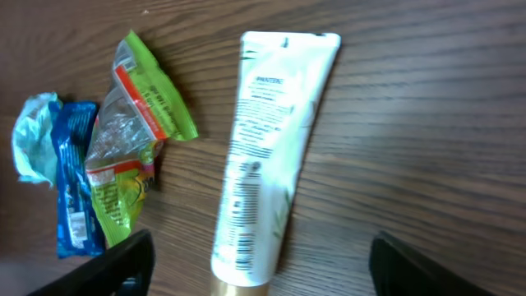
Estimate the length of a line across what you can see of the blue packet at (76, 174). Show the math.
Physical size ≈ 19.0 cm
Edge pixels: (73, 102), (81, 255)
Size in the image = √((81 − 73)² + (255 − 102)²) = 153 px
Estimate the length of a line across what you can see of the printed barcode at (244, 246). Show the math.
Physical size ≈ 2.5 cm
Edge pixels: (243, 270), (246, 234)
Size in the image = √((246 − 243)² + (270 − 234)²) = 36 px
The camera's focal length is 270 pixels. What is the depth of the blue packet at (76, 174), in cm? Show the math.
Distance = focal length × physical size ÷ size in the image = 270 × 19.0 ÷ 153 = 33.5 cm
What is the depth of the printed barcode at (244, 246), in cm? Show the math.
Distance = focal length × physical size ÷ size in the image = 270 × 2.5 ÷ 36 = 18.8 cm
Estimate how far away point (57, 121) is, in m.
0.307
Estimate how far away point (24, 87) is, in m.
0.400
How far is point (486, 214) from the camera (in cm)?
16.4
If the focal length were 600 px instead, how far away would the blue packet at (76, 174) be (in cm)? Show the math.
Distance = focal length × physical size ÷ size in the image = 600 × 19.0 ÷ 153 = 74.5 cm
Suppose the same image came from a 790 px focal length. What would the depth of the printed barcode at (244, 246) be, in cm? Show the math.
Distance = focal length × physical size ÷ size in the image = 790 × 2.5 ÷ 36 = 54.9 cm
